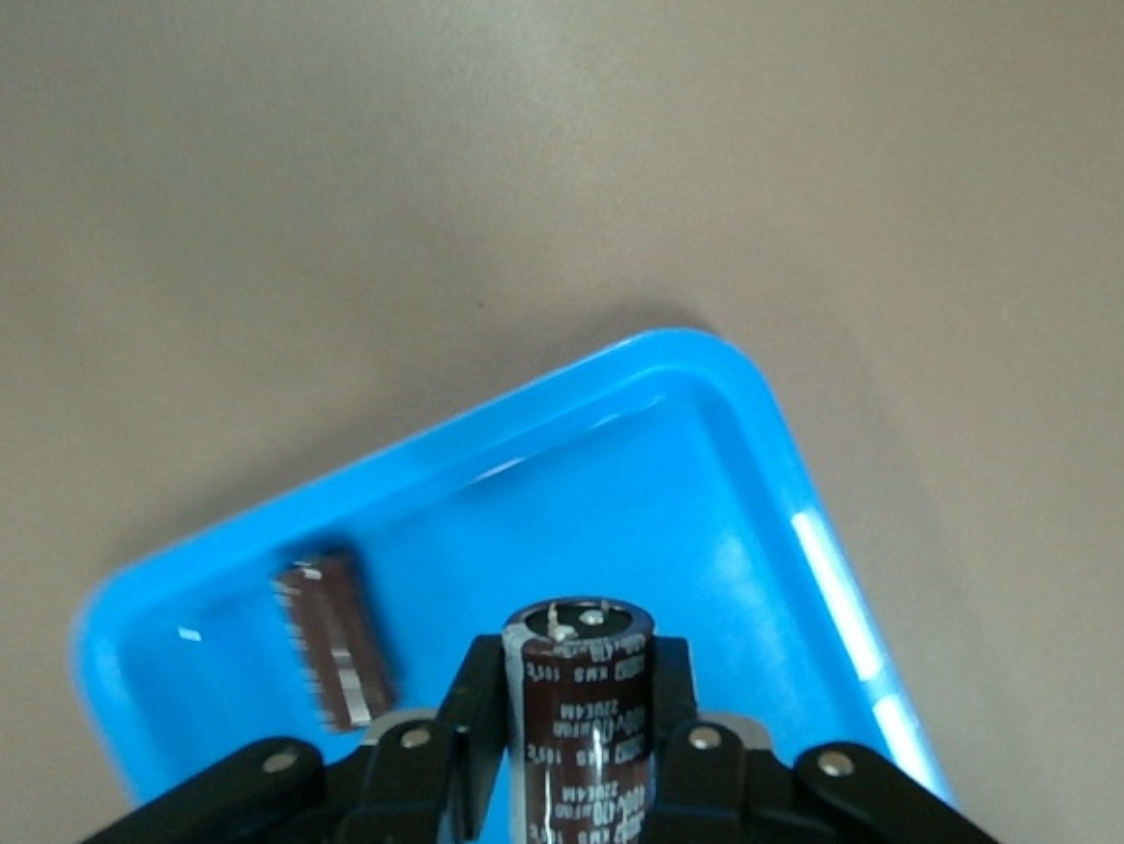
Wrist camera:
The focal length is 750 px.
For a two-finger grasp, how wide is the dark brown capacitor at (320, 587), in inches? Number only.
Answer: 1.0
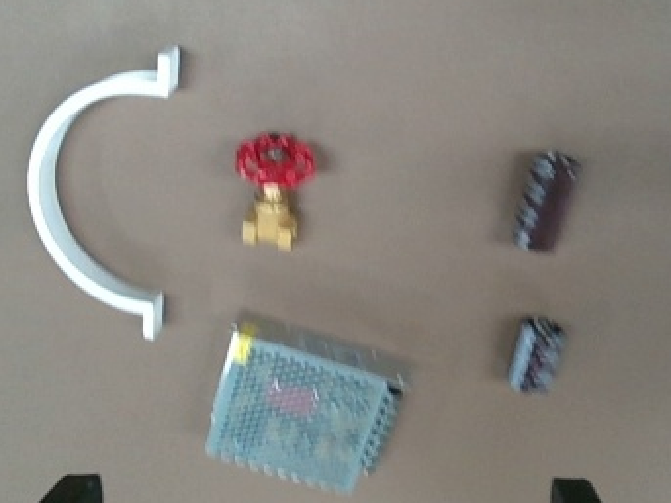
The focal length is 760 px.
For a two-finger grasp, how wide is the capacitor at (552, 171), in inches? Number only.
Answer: 1.2
